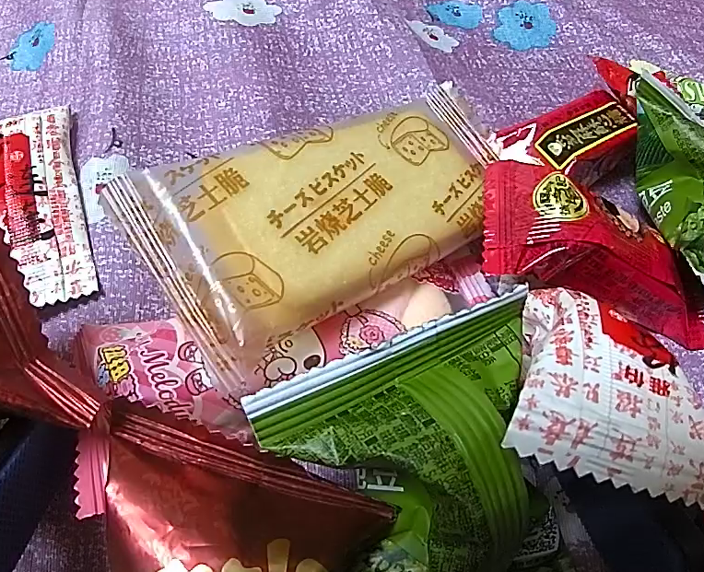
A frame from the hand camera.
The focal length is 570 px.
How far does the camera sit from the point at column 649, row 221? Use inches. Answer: Maybe 5.7 in.
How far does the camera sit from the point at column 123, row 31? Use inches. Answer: Maybe 6.9 in.
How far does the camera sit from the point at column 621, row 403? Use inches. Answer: Maybe 3.1 in.
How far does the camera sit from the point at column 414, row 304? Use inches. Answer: Maybe 4.4 in.
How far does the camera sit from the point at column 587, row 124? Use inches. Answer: Maybe 5.6 in.
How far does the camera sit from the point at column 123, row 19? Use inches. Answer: Maybe 7.0 in.
